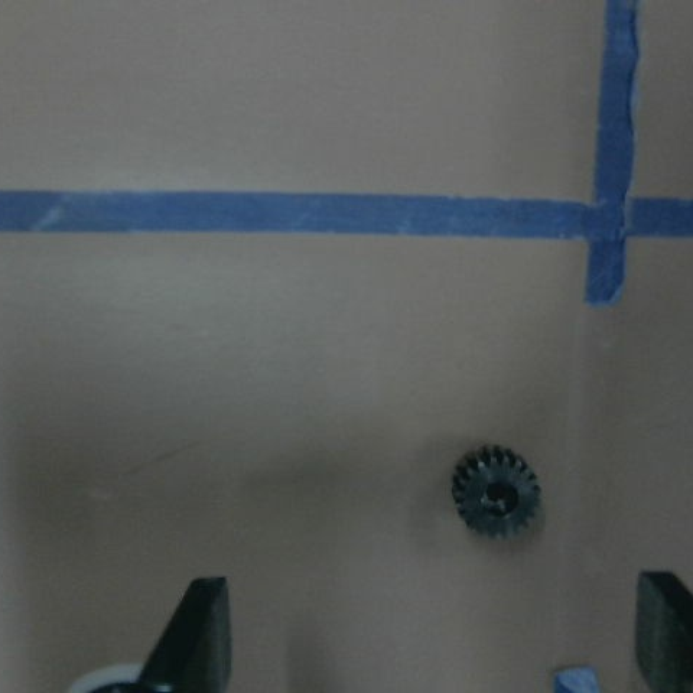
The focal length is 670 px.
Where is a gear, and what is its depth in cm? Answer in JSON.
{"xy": [495, 490], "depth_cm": 17.3}
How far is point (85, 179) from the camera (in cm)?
16.5
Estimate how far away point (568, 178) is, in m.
0.169
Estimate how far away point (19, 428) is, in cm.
17.3
